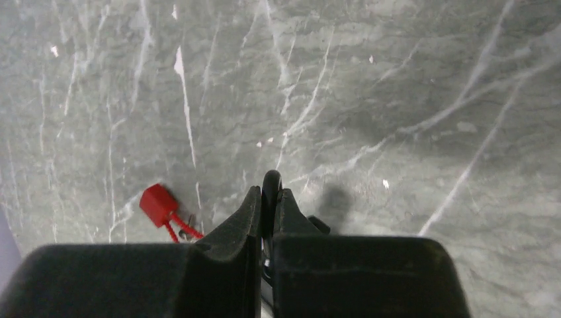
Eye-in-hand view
Q: Find the depth of point x=370, y=267.
A: about 32 mm
Q: Depth of point x=233, y=207 from the viewer?
A: about 249 mm
Q: What's the distance to point x=506, y=108 from the camera position?
A: about 141 mm
Q: Give me the depth of point x=149, y=62.
A: about 242 mm
Q: Depth to point x=511, y=106, please.
A: about 139 mm
